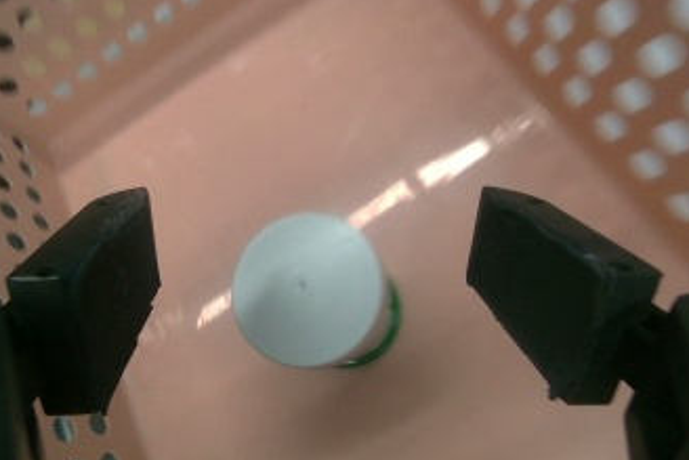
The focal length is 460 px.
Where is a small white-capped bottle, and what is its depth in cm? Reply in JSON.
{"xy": [314, 295], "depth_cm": 11.4}
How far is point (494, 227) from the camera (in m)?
0.099
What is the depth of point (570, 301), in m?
0.078
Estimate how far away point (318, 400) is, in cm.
16.3
